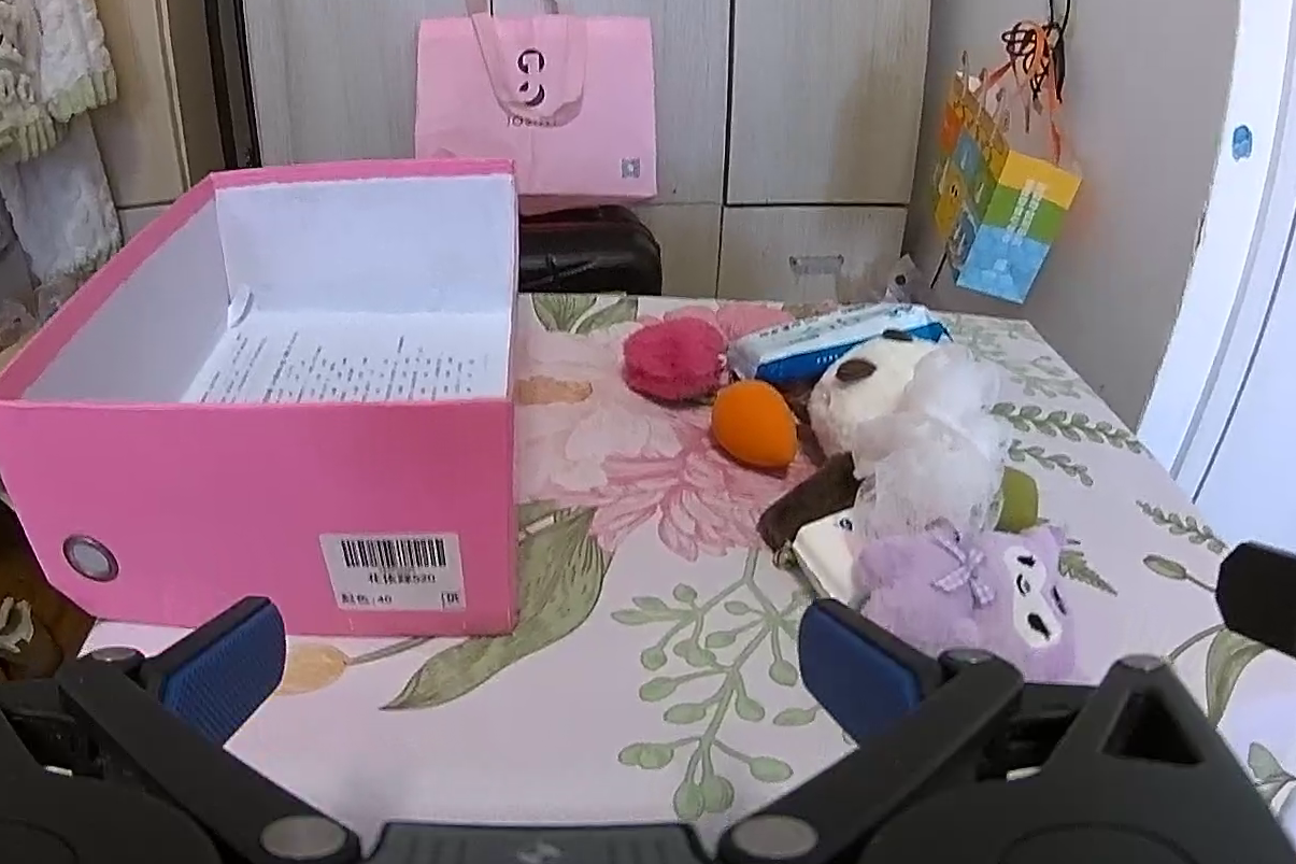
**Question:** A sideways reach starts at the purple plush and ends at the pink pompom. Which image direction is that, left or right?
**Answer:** left

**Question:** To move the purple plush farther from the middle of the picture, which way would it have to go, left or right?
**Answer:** right

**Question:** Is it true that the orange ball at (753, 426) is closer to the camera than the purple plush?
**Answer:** no

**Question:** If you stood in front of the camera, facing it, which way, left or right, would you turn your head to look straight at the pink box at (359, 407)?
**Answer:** right

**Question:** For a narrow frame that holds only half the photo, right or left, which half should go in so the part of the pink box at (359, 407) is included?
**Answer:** left

